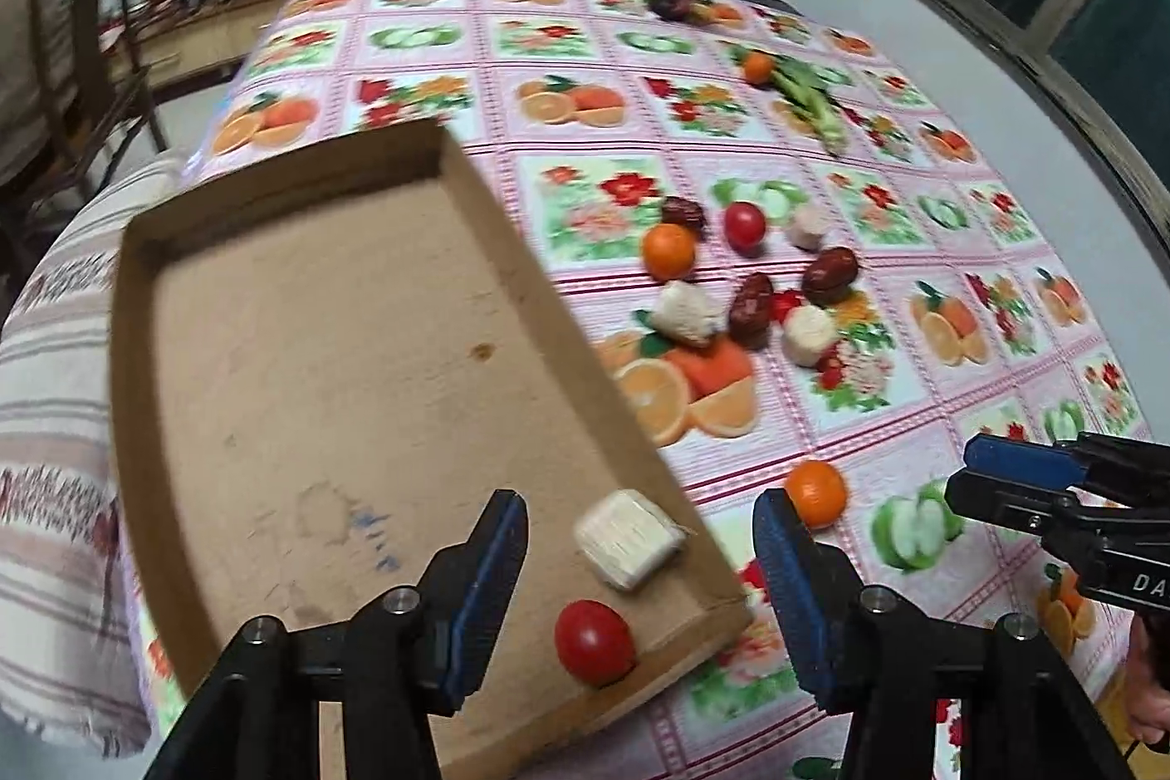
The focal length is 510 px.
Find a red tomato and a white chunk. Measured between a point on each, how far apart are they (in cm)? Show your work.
Red tomato: at (594, 641), depth: about 16.7 cm
White chunk: at (629, 551), depth: about 18.2 cm
Gap in the image plane: about 3.4 cm
Depth gap = 18.2 - 16.7 = 1.5 cm
Distance = sqrt(gap in the image plane^2 + depth gap^2) = sqrt(3.4^2 + 1.5^2) = 3.7 cm
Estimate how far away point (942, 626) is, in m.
0.07
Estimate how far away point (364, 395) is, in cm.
20.5
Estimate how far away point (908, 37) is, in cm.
117.9
